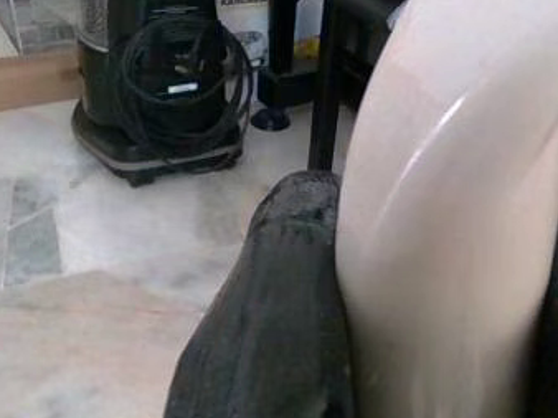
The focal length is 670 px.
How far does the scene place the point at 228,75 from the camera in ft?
4.004

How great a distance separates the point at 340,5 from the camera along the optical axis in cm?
95.4

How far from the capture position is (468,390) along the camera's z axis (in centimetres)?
6.6

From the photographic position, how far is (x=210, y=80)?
1.191 meters

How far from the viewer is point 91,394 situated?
908mm

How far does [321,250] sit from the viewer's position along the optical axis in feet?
0.210

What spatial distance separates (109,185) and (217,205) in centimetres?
20.4

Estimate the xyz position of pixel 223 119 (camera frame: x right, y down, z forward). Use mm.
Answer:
(-99, -170, 1253)

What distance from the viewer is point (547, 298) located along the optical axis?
0.205 ft

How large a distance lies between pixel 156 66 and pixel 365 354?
1.118 meters

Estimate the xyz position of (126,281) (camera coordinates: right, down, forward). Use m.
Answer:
(-0.236, 0.112, 1.070)

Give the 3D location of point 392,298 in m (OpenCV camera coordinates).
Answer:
(0.011, 0.008, 0.061)

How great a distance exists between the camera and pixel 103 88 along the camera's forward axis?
1.215 meters

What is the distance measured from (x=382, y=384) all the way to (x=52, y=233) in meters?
1.149

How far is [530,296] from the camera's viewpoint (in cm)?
6.1
